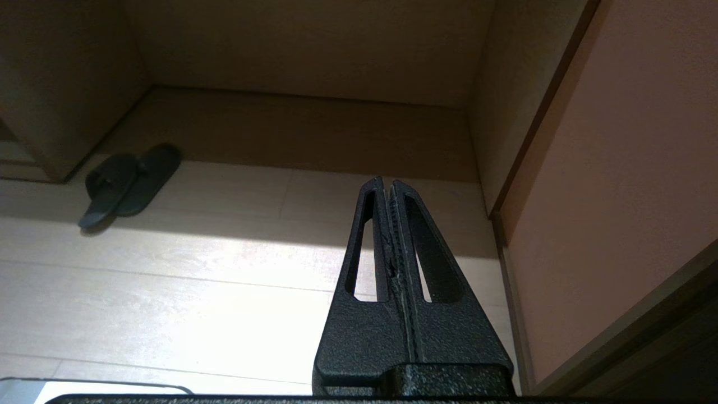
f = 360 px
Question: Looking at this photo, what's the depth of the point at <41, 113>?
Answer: The point at <41, 113> sits 913 millimetres from the camera.

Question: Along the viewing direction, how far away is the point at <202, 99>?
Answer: The point at <202, 99> has a depth from the camera of 1305 millimetres.

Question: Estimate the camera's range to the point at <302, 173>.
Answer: The distance from the camera to the point at <302, 173> comes out to 1073 millimetres.

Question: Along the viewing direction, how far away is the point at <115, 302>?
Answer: The z-distance from the camera to the point at <115, 302> is 781 millimetres.

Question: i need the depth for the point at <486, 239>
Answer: The depth at the point at <486, 239> is 934 millimetres.

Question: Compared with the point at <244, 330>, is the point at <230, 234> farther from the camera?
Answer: yes

